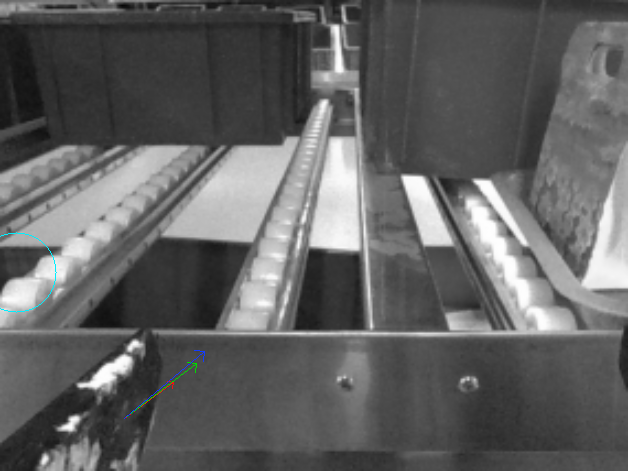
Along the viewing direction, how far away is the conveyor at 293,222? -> Approx. 471 mm
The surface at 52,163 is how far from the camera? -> Approx. 679 mm
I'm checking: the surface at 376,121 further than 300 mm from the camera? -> Yes
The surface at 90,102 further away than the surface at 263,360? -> Yes
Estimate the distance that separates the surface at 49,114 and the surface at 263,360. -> Approx. 607 mm
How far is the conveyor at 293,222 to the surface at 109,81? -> Approx. 384 mm
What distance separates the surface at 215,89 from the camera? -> Approx. 722 mm
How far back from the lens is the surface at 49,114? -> Approx. 730 mm
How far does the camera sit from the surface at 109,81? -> Approx. 711 mm
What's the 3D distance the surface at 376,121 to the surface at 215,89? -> Approx. 299 mm
